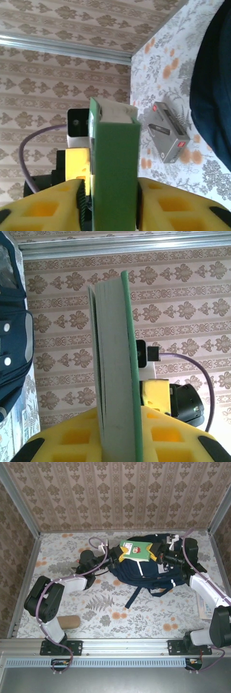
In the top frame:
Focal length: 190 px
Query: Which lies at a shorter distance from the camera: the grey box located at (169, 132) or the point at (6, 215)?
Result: That would be the point at (6, 215).
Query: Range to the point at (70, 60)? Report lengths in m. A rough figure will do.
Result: Its depth is about 0.82 m.
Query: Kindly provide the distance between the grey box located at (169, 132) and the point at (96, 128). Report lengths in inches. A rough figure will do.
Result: That's roughly 16 in.
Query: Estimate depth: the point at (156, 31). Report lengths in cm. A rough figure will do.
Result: It's 64 cm away.
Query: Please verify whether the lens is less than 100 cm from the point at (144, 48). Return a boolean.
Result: True
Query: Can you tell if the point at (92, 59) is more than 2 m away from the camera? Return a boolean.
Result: False
